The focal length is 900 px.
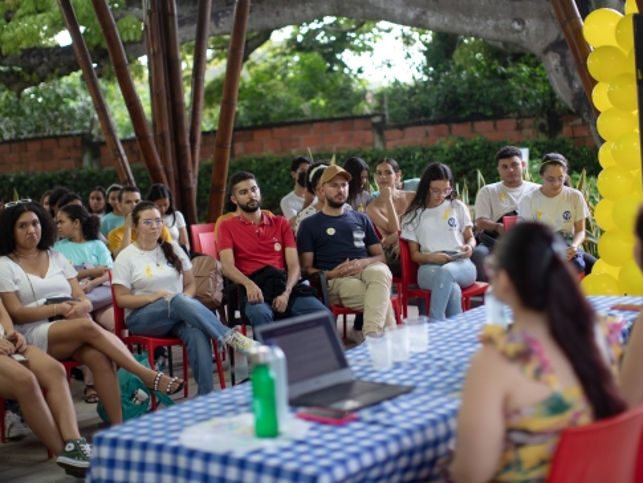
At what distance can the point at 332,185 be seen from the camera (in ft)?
18.4

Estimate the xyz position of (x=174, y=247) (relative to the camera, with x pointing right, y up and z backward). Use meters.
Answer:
(-0.85, -0.03, -5.24)

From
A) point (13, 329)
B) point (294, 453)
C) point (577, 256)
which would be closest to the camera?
point (294, 453)

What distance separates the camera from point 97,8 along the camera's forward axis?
24.1ft

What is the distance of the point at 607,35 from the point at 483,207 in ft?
6.87

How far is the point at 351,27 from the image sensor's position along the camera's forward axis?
15055mm

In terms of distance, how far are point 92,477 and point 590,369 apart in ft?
4.15

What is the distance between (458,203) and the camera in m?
6.14

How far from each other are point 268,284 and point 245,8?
3.00 m

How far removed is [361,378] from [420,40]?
40.7 feet

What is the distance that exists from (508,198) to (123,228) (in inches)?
111

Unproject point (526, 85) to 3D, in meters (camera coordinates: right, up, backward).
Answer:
(2.66, 2.02, -11.60)

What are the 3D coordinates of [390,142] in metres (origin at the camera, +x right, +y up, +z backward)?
(0.90, 1.29, -11.74)

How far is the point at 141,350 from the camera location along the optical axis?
575 centimetres

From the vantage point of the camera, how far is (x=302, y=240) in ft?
18.7

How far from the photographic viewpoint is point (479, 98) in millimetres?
11819

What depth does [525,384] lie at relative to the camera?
6.51 ft

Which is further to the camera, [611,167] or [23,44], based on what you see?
[23,44]

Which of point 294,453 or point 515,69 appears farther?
point 515,69

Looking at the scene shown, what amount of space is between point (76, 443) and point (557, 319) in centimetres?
257

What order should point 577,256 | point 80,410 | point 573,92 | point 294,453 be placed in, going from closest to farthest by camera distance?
1. point 294,453
2. point 80,410
3. point 577,256
4. point 573,92

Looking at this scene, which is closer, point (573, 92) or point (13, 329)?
point (13, 329)

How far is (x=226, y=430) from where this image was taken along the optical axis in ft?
7.26
